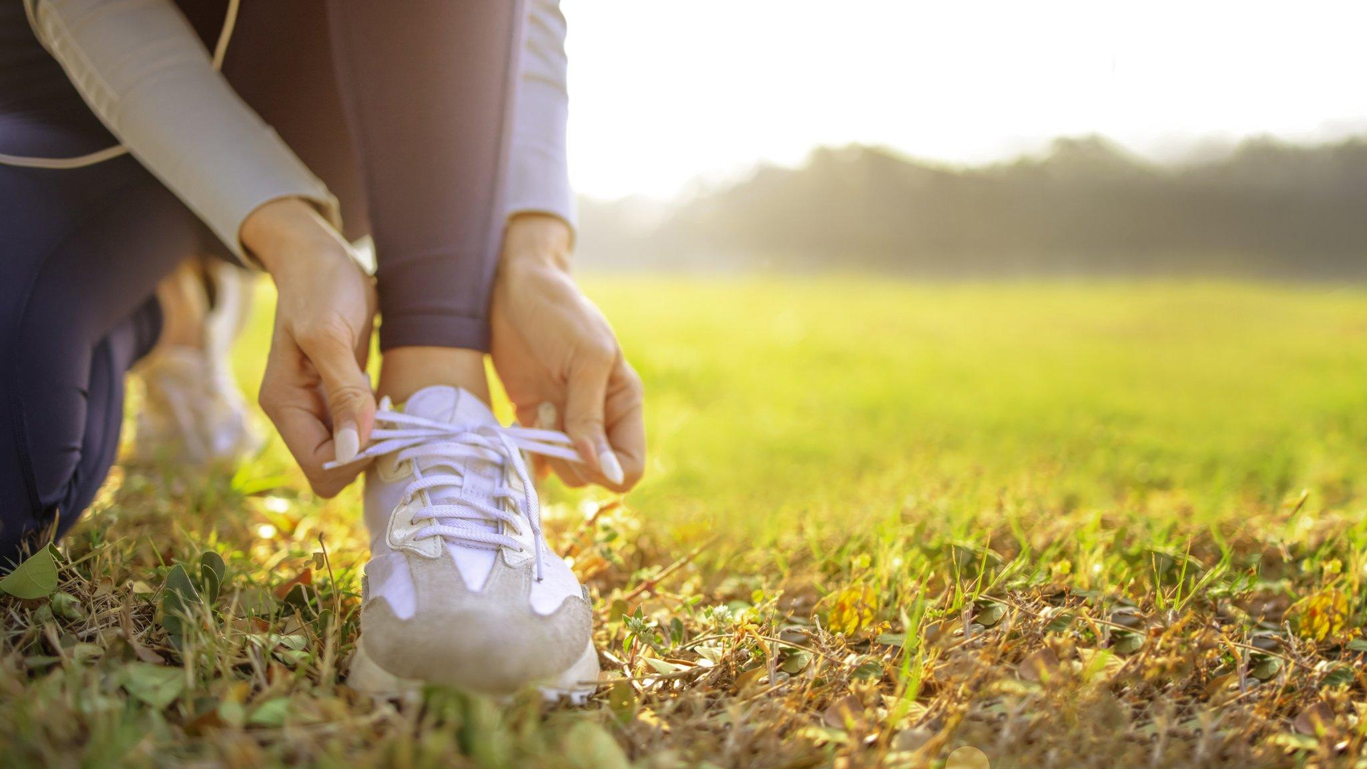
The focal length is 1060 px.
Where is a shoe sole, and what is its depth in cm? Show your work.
Location: (412, 689)
Edges: (346, 680), (598, 683)
Size in the image = √((598 − 346)² + (683 − 680)²) = 252 px
True size ≈ 10.3 cm
Depth = focal length × true size ÷ size in the image = 1060 × 10.3 ÷ 252 = 43.3 cm
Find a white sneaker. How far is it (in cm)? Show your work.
Location: (465, 560)
Edges: (424, 390), (498, 694)
Size in the image = √((498 − 424)² + (694 − 390)²) = 313 px
True size ≈ 13.7 cm
Depth = focal length × true size ÷ size in the image = 1060 × 13.7 ÷ 313 = 46.4 cm
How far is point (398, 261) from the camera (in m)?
0.580
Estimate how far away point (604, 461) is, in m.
0.572
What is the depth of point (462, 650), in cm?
42.3
